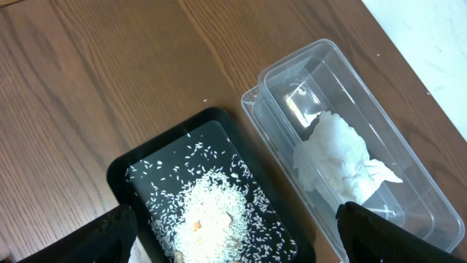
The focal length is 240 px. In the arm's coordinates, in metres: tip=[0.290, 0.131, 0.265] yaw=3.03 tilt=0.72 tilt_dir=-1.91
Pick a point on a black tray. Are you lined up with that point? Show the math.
Black tray: pixel (171, 141)
Where the gripper would land if lowered straight down: (198, 196)
Offset right in the picture ≈ -0.047 m
Offset up in the picture ≈ 0.082 m
Picture right, in the arm's axes = (cos(yaw), sin(yaw)) = (cos(3.03), sin(3.03)) = (-0.994, 0.111)
Picture up, in the arm's axes = (-sin(yaw), cos(yaw)) = (-0.111, -0.994)
Move = offset right × picture right + offset up × picture up = -0.047 × (-0.994, 0.111) + 0.082 × (-0.111, -0.994) = (0.038, -0.087) m
Target = tip + move = (0.290, 0.131) + (0.038, -0.087) = (0.328, 0.044) m
Distance to move = √(0.038² + (-0.087)²) = 0.095 m
Lined up (within 0.02 m)? 0.095 ≥ 0.02, so no
